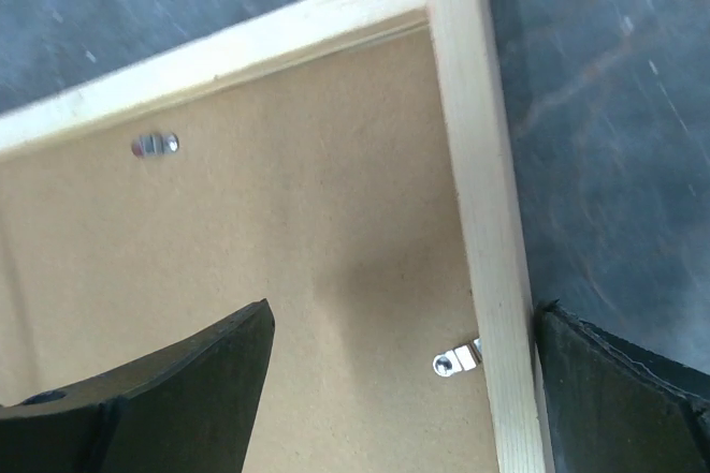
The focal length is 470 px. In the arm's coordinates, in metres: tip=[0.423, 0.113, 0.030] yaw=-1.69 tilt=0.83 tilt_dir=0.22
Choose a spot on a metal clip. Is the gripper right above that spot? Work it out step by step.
Metal clip: at (461, 358)
Spot straight below the gripper: (416, 302)
Offset right in the picture ≈ 0.016 m
Offset up in the picture ≈ -0.018 m
Picture right, in the arm's axes = (cos(yaw), sin(yaw)) = (cos(-1.69), sin(-1.69)) = (-0.119, -0.993)
Picture up, in the arm's axes = (-sin(yaw), cos(yaw)) = (0.993, -0.119)
Move = offset right × picture right + offset up × picture up = 0.016 × (-0.119, -0.993) + (-0.018) × (0.993, -0.119) = (-0.020, -0.014) m
New position = tip + move = (0.423, 0.113) + (-0.020, -0.014) = (0.403, 0.099) m
Distance to move = √((-0.020)² + (-0.014)²) = 0.024 m
Lined up (within 0.02 m)? 0.024 ≥ 0.02, so no
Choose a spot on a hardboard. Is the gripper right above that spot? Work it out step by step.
Hardboard: at (116, 246)
Spot straight below the gripper: (416, 302)
Offset right in the picture ≈ -0.141 m
Offset up in the picture ≈ 0.015 m
Picture right, in the arm's axes = (cos(yaw), sin(yaw)) = (cos(-1.69), sin(-1.69)) = (-0.119, -0.993)
Picture up, in the arm's axes = (-sin(yaw), cos(yaw)) = (0.993, -0.119)
Move = offset right × picture right + offset up × picture up = -0.141 × (-0.119, -0.993) + 0.015 × (0.993, -0.119) = (0.032, 0.138) m
New position = tip + move = (0.423, 0.113) + (0.032, 0.138) = (0.455, 0.251) m
Distance to move = √(0.032² + 0.138²) = 0.142 m
Lined up (within 0.02 m)? 0.142 ≥ 0.02, so no
